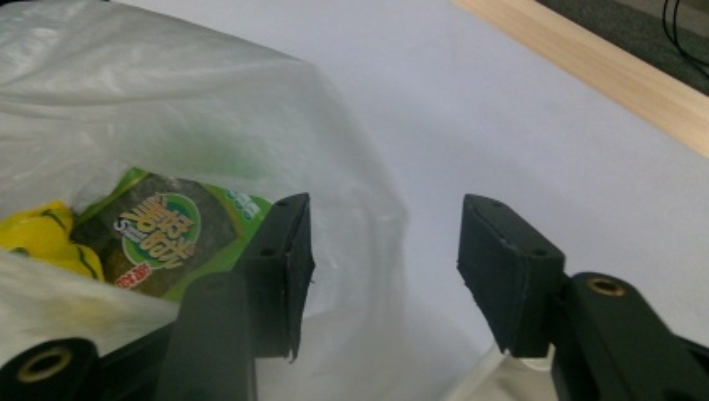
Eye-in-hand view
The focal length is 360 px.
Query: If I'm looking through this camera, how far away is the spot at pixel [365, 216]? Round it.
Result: Approximately 9 inches
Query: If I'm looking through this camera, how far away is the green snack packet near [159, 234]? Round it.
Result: Approximately 9 inches
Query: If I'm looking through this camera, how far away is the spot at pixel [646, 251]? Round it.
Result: Approximately 9 inches
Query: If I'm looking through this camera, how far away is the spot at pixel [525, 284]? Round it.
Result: Approximately 3 inches
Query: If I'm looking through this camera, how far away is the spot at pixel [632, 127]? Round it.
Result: Approximately 10 inches
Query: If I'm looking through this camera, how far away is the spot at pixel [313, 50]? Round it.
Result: Approximately 12 inches
